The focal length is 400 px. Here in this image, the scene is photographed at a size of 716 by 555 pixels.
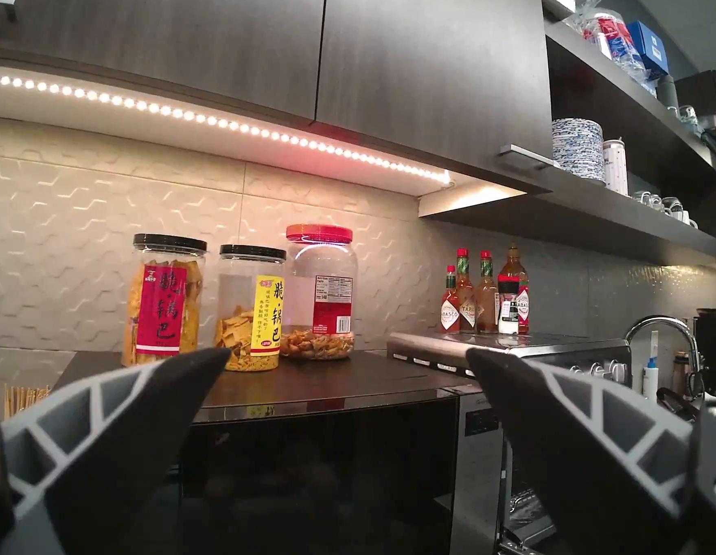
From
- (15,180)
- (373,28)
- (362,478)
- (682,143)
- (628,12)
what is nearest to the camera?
(362,478)

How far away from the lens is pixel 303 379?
0.507 metres

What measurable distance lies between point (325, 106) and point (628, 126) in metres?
1.172

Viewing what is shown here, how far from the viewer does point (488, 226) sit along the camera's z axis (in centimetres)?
102.0

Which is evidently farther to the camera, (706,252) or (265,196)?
(706,252)

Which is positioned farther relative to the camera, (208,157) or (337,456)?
(208,157)

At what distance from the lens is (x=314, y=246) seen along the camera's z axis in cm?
67.1

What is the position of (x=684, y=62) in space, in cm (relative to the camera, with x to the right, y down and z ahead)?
(230.2, -146.7, 229.6)

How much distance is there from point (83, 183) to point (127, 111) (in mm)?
184

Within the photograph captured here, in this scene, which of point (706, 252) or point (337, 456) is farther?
point (706, 252)

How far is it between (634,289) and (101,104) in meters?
1.890

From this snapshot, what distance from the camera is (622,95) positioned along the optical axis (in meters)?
0.971

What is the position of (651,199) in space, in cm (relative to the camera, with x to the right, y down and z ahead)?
(89.1, -22.7, 110.3)

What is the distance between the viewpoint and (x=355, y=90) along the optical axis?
0.458 metres

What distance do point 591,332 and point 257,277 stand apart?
1.303m

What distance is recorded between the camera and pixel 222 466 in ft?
1.061

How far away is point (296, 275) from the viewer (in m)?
0.662

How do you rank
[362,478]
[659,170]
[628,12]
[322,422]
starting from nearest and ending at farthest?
[322,422] < [362,478] < [659,170] < [628,12]

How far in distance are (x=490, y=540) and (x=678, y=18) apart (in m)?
2.999

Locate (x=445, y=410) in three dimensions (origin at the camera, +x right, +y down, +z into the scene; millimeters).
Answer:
(101, 154, 457)

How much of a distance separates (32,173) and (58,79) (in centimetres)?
29.9

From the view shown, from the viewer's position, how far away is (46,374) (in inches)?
22.12

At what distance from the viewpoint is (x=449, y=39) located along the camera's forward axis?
1.780ft
